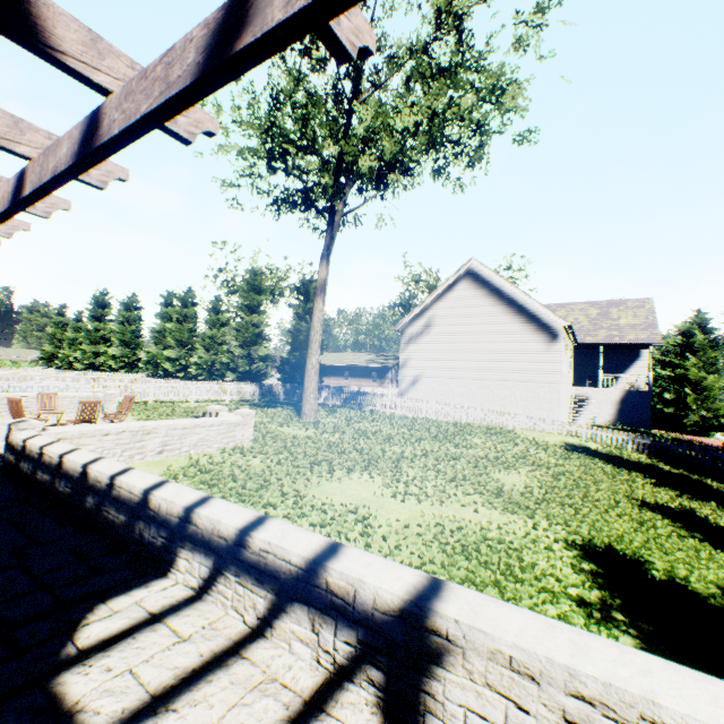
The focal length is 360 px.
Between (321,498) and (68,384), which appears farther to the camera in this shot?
(68,384)

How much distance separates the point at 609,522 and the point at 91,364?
64995 mm

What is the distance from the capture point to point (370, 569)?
8.16 feet

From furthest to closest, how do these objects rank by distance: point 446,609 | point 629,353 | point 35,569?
1. point 629,353
2. point 35,569
3. point 446,609

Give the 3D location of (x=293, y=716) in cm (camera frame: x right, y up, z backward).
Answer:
(-42, -219, -224)

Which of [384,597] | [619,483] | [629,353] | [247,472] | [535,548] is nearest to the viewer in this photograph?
[384,597]

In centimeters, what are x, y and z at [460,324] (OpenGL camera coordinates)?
(649, 248, -2373)

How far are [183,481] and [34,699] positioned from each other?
4.84 meters

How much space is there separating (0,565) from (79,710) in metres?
2.49

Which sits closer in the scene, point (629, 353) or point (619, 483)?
point (619, 483)

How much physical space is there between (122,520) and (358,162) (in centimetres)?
1526

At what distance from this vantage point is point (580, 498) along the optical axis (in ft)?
28.6

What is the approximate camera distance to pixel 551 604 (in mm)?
4543

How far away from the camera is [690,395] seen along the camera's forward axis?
33469 millimetres

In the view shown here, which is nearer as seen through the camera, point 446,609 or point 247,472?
point 446,609

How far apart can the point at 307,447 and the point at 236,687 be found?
8.36 metres

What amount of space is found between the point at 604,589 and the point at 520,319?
1875cm

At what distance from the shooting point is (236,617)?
3.09 metres

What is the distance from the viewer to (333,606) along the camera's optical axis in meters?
2.57

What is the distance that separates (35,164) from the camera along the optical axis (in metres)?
1.66

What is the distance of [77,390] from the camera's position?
18.4 meters

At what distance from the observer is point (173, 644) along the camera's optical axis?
2773 millimetres

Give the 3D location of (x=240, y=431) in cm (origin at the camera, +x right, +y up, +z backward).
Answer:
(-355, -203, -1056)
